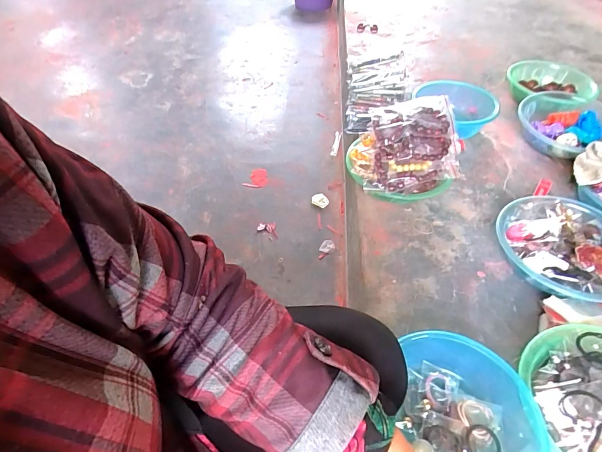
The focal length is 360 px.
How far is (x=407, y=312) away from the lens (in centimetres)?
66.7

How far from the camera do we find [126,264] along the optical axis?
0.205 m

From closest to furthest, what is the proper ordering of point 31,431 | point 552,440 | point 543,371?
point 31,431 → point 552,440 → point 543,371

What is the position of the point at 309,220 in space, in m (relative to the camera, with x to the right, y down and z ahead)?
(0.023, -0.017, 1.053)

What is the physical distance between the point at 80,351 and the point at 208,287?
11.1 cm

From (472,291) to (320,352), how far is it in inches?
20.22

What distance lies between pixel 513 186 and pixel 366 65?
0.524 meters

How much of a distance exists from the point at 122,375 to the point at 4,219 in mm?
116

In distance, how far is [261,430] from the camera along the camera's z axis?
0.273 meters

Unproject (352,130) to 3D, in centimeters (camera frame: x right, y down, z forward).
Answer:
(13.9, -26.5, 99.7)

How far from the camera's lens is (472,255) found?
29.55 inches

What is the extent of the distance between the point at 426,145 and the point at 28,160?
70.5cm

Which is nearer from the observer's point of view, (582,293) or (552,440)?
(552,440)

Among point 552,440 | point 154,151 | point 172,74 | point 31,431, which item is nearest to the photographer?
point 31,431

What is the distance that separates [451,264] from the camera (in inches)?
28.91

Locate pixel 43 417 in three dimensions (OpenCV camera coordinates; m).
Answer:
(-0.118, 0.087, 0.157)

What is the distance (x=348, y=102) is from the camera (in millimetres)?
1072

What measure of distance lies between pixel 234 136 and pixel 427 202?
80.6 cm

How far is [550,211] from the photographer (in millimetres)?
710

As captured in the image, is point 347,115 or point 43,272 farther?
point 347,115

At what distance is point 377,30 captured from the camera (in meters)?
1.403

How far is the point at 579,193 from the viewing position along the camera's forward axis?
2.619ft

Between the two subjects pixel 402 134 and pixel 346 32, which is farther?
pixel 346 32
